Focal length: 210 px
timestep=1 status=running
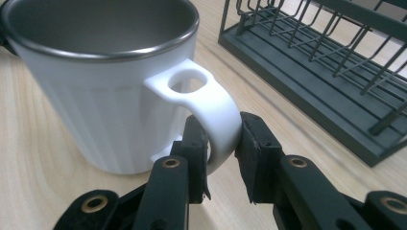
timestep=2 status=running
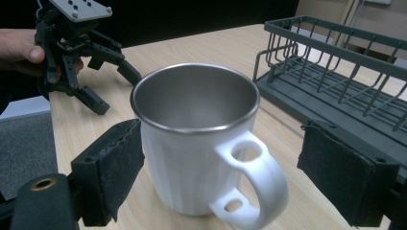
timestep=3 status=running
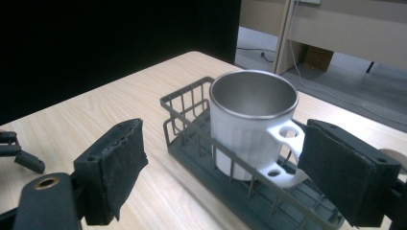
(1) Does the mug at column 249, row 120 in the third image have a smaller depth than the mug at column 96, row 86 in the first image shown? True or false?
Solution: false
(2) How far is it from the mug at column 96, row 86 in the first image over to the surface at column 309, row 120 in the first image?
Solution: about 20.3 cm
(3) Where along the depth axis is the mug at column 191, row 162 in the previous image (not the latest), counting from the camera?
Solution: about 12.9 cm
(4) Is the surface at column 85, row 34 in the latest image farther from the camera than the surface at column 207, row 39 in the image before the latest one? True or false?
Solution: true
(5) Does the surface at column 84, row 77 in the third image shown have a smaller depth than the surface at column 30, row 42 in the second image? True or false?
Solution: false
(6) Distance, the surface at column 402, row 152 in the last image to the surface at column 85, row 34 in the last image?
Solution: about 101.8 cm
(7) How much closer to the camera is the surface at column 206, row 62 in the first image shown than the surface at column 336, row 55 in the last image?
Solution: 187.6 cm
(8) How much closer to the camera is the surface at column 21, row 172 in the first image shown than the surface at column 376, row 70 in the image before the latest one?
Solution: 5.0 cm
